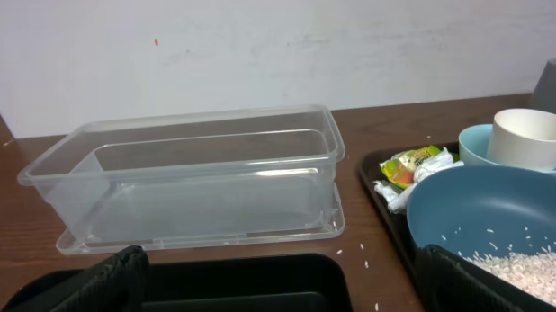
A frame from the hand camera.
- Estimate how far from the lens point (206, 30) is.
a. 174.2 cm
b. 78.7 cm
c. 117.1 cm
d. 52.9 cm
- d. 52.9 cm
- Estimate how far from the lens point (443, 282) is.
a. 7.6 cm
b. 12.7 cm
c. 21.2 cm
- a. 7.6 cm
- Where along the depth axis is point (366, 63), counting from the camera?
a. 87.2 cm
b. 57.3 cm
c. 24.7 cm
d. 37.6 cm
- b. 57.3 cm
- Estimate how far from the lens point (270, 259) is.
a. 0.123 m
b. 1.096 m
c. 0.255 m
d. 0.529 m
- c. 0.255 m
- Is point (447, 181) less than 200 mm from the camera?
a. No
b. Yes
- a. No
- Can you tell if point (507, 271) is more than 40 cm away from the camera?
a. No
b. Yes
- a. No
